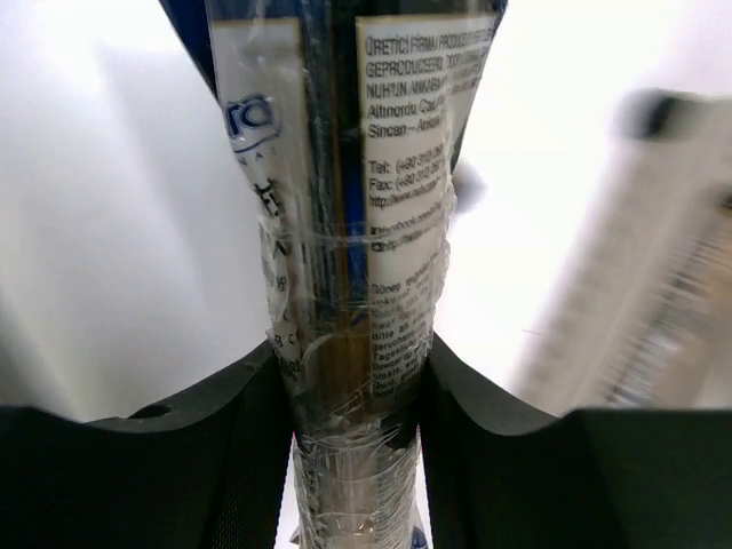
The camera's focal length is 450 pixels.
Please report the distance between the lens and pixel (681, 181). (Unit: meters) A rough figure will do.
0.34 meters
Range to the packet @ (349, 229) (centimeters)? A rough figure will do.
8 centimeters
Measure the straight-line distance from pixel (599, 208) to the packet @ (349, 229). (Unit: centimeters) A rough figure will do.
36 centimeters
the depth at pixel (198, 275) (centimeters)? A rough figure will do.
25 centimeters
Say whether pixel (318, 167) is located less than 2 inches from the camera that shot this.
no
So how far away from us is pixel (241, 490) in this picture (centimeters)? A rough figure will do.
8 centimeters
